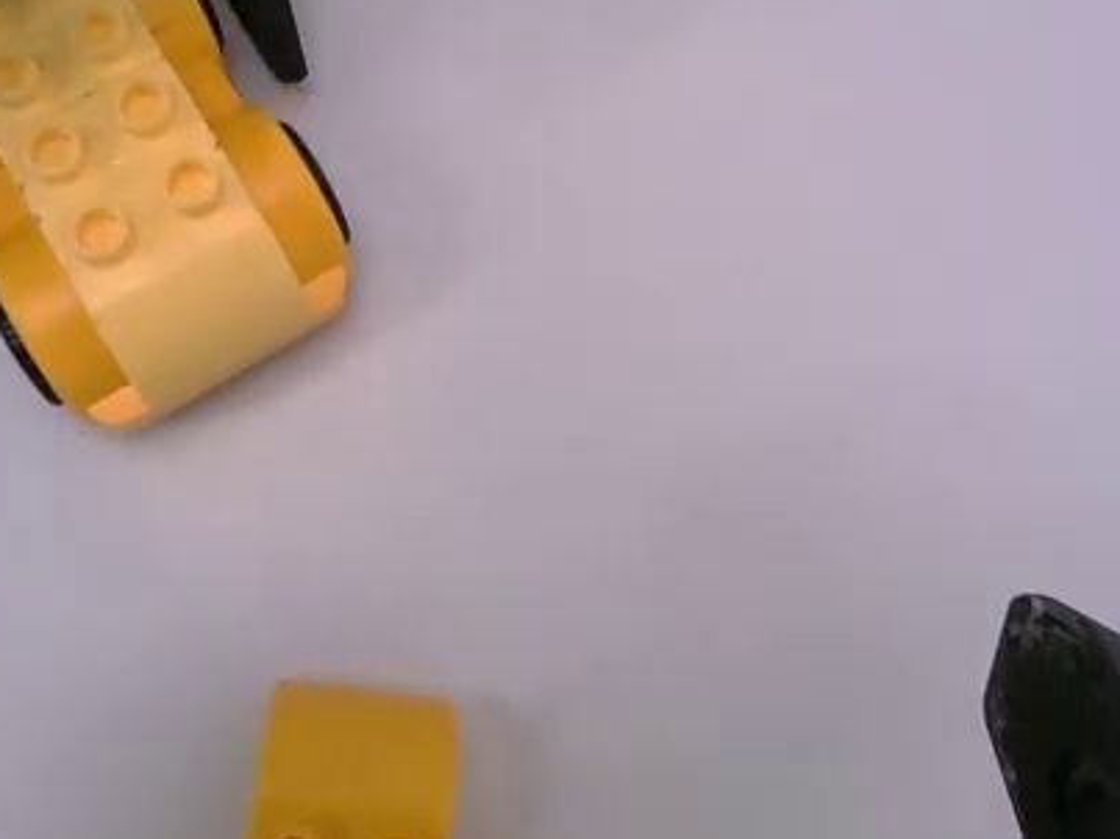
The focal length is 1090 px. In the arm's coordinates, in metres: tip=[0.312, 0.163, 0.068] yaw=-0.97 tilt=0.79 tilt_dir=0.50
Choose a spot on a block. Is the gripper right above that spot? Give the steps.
Block: pixel (351, 787)
Going straight down, the gripper lands at: (409, 654)
Offset right in the picture ≈ -0.009 m
Offset up in the picture ≈ -0.019 m
Picture right, in the arm's axes = (cos(yaw), sin(yaw)) = (cos(-0.97), sin(-0.97)) = (0.565, -0.825)
Picture up, in the arm's axes = (-sin(yaw), cos(yaw)) = (0.825, 0.565)
Move = offset right * picture right + offset up * picture up = -0.009 * (0.565, -0.825) + (-0.019) * (0.825, 0.565) = (-0.021, -0.003) m
New position = tip + move = (0.312, 0.163) + (-0.021, -0.003) = (0.291, 0.160) m
Length of the move = sqrt((-0.021)^2 + (-0.003)^2) = 0.021 m
Lined up (within 0.02 m)? 0.021 >= 0.02, so no
